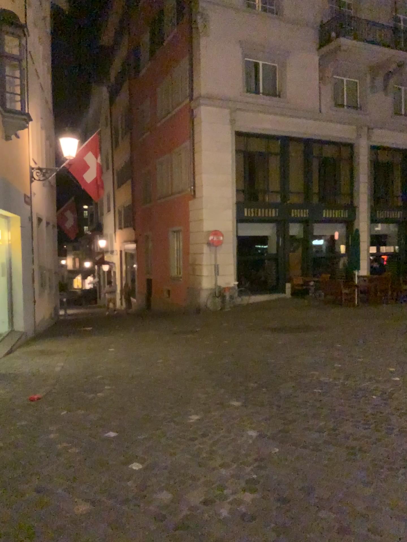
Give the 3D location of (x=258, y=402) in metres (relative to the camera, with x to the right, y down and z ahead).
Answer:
(0.57, 1.39, 4.59)

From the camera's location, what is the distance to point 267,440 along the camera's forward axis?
12.0 feet

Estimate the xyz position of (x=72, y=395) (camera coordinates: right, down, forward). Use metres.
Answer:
(-1.42, 1.42, 4.92)

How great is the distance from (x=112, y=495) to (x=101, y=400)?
1.95 meters

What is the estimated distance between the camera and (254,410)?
4352 mm

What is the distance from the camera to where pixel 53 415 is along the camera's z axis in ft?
14.2

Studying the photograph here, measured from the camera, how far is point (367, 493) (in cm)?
283

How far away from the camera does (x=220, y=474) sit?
312 cm

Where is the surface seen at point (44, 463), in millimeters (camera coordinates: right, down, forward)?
(-1166, 1466, 3342)

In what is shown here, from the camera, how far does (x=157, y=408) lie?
4480 mm

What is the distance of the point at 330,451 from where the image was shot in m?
3.43

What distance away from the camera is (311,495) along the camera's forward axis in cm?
283

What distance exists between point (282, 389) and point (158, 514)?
8.44ft

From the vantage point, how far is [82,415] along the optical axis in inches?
170
